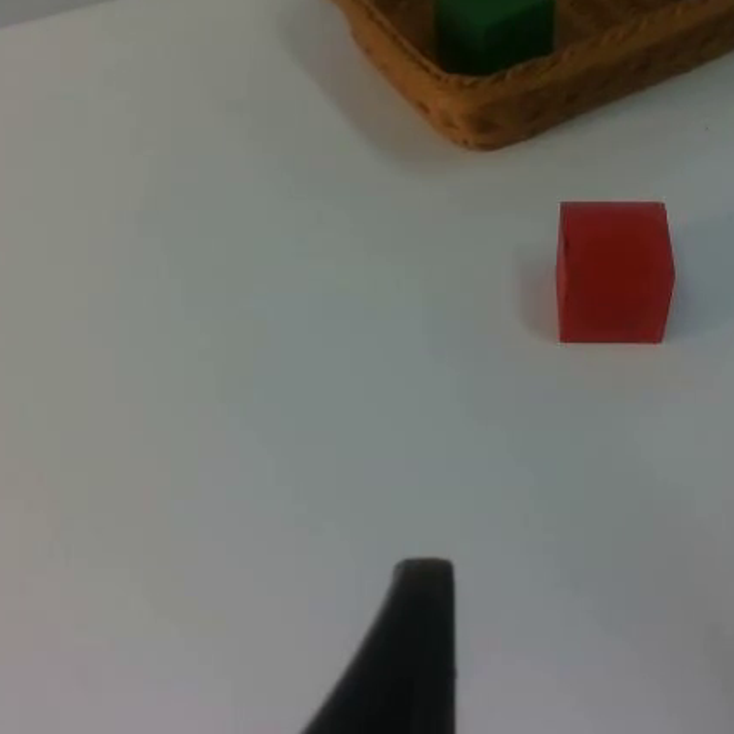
1. If this image were a map with north pointing down, which of the green cube at pixel 493,18 or the red cube at pixel 615,267 would lie further north?
The red cube
2. If the green cube at pixel 493,18 were pulled directly toward the red cube at pixel 615,267, would it move to the left or right in the image?
Right
3. With the camera held level facing south, which way from centre lies the green cube at pixel 493,18, west or east?
West
4. Suppose the image is mirrored across its vertical midline. Is the red cube at pixel 615,267 then left or right of centre?
Left
